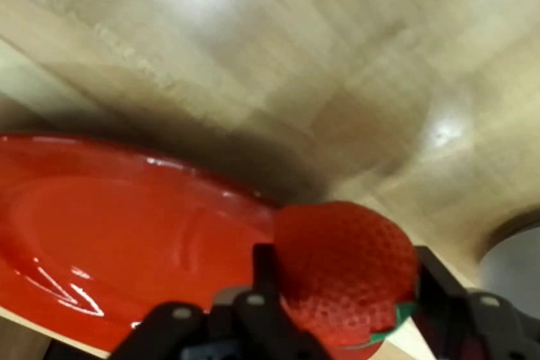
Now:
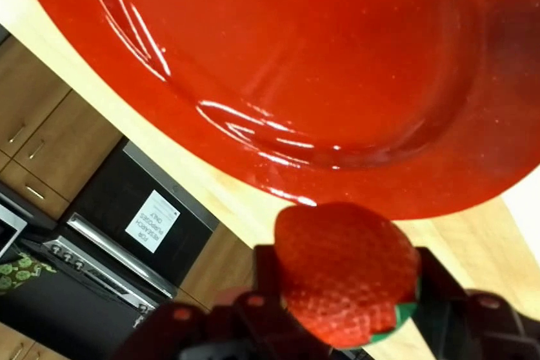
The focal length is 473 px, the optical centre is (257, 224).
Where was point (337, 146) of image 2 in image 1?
hidden
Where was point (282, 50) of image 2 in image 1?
[180, 282]
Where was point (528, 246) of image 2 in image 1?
out of view
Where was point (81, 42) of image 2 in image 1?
[15, 306]
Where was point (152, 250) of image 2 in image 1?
out of view
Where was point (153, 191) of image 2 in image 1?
hidden
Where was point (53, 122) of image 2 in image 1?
out of view
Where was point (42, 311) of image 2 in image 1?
out of view
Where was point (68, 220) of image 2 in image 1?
out of view
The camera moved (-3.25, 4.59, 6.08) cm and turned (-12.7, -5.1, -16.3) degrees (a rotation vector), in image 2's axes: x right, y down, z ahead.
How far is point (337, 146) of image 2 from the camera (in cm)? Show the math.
In image 1: hidden, so can't triangulate
Depth by eye ≈ 26.8 cm
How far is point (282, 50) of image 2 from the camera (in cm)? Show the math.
In image 1: (180, 282)
Lens distortion: small
Corrected for the turn = (180, 282) rotated by (12.7, 5.1, 16.3) degrees = (224, 160)
Disparity in y = 160 - 50 = 110 px
Pixels from centre = 160 - 224 = -64 px
Depth = (focal length × move down - pixels from centre × move ahead) / disparity = (473 × 4.59 - (-64) × 6.08) / 110 = (2171.07 - (-389.12)) / 110 = 2560.19 / 110 = 23.3 cm
